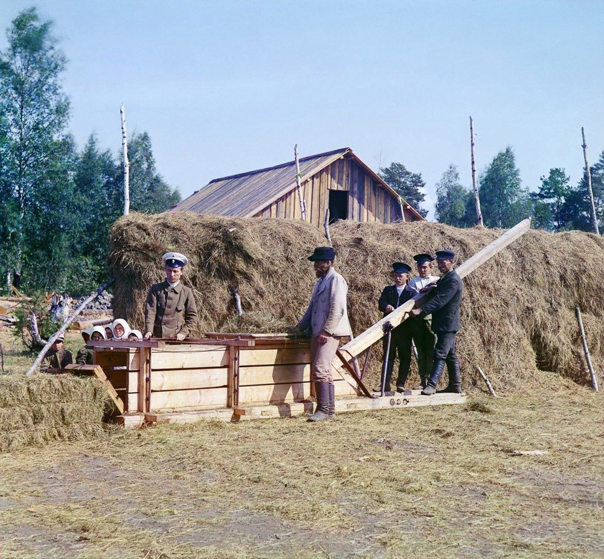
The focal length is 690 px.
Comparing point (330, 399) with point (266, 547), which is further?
point (330, 399)

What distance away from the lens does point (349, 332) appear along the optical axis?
8.02m

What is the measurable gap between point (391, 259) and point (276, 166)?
47.1 ft

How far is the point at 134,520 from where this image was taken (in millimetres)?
4117

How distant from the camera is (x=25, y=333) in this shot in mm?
17656

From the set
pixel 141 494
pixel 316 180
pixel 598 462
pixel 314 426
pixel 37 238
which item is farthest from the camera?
pixel 37 238

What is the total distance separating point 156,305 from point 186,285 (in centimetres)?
234

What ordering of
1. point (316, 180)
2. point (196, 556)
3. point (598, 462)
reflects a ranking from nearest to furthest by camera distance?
point (196, 556) < point (598, 462) < point (316, 180)

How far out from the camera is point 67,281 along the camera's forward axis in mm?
26984

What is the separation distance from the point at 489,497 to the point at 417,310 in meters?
4.38

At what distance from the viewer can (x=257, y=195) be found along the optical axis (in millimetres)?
21391

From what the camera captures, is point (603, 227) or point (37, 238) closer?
point (37, 238)

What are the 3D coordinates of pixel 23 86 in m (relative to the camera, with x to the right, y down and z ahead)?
(-10.65, -7.38, 26.44)

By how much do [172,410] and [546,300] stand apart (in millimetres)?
7324

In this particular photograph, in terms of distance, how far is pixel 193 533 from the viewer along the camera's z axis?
3898 millimetres

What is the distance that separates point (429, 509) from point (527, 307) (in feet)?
25.6

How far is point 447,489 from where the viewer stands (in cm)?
490

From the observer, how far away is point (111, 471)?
17.8 ft

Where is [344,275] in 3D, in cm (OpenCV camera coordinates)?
(68, -6, 1102)

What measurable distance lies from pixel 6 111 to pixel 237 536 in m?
25.8

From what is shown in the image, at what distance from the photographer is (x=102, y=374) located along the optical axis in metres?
6.77

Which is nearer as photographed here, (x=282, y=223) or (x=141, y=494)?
(x=141, y=494)

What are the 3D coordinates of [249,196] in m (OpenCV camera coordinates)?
(-1.67, -2.62, 21.84)
